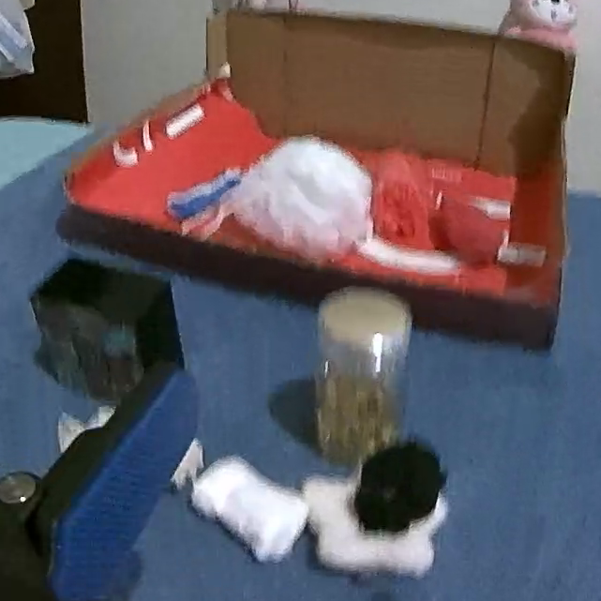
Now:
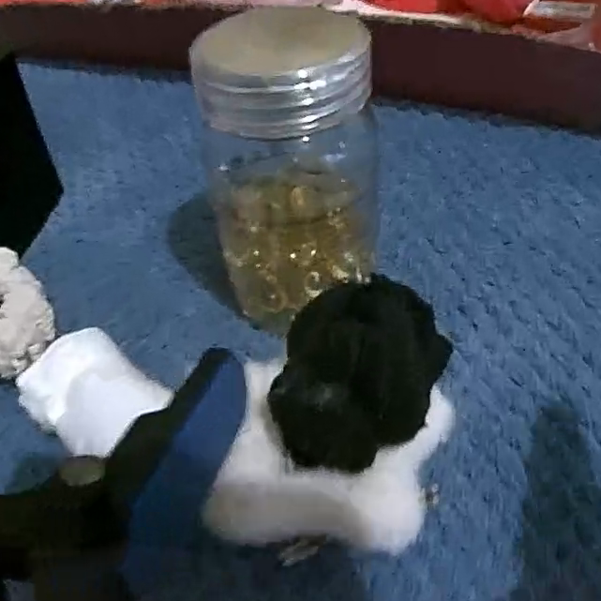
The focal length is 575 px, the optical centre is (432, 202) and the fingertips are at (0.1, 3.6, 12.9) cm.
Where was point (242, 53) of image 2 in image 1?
[343, 320]
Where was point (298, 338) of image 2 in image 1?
[368, 467]
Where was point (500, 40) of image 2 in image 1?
[478, 302]
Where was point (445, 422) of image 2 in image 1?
[443, 514]
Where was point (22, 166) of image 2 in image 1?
[168, 354]
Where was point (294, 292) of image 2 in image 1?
[359, 444]
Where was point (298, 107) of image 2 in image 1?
[373, 353]
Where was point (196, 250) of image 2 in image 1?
[287, 416]
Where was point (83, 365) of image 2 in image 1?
[238, 478]
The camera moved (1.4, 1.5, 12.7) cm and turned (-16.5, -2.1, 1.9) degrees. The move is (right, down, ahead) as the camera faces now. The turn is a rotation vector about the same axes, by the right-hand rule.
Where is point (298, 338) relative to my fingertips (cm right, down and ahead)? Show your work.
In image 1: (368, 467)
Lens distortion: significant, but it mostly cancels in the depth
Corrected for the turn = (368, 467) rotated by (16.5, 2.1, -1.9) degrees = (399, 286)
Parallax in x = 399 − 298 = 101 px
Pixels from centre = 399 − 432 = -33 px
Depth = (focal length × move right − pixels from centre × move ahead) / parallax = (575 × 1.4 − (-33) × 12.7) / 101 = (805 − (-419.1)) / 101 = 1224.1 / 101 = 12.1 cm
Right of the camera ≈ -2.9 cm
Down from the camera ≈ 3.0 cm
From the fingertips = (right, down, depth) − fingertips = (-2.9, 3.0, 12.1) − (0.1, 3.6, 12.9) = (-3.0, -0.6, -0.8) cm
Would the fingertips close on that exact spot? maybe
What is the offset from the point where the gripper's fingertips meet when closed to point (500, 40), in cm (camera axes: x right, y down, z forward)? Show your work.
In image 1: (478, 302)
Lens distortion: too large to triangulate
Estimated depth ≈ 19.5 cm
Right of the camera ≈ 2.4 cm
Down from the camera ≈ -5.7 cm
From the fingertips = (right, down, depth) − fingertips = (2.4, -5.7, 19.5) − (0.1, 3.6, 12.9) = (2.3, -9.3, 6.6) cm
Would the fingertips close on that exact spot? no
